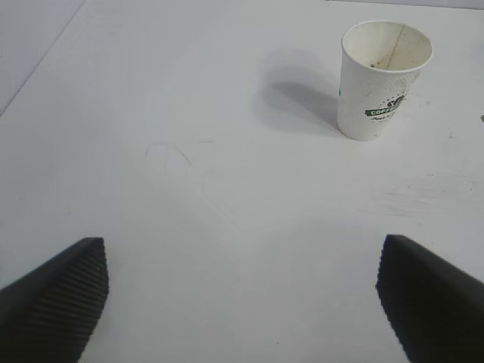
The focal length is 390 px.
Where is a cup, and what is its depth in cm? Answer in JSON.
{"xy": [385, 79], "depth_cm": 36.7}
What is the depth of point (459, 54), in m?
0.568
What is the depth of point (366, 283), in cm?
36.4
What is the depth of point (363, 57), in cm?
43.5
